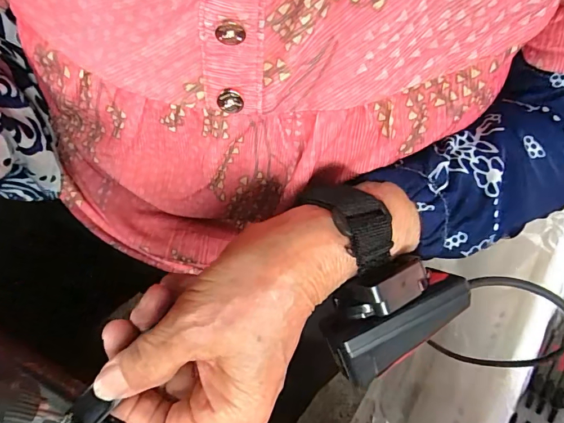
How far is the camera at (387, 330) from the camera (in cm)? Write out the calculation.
Endpoints: (341, 371), (465, 278)
Actual size ≈ 7.1 cm
Size in pixels = sqrt((465 - 341)^2 + (371 - 278)^2) = 155 px
Focal length ≈ 410 px
Depth = focal length * actual size / size in pixels = 410 * 7.1 / 155 = 18.8 cm
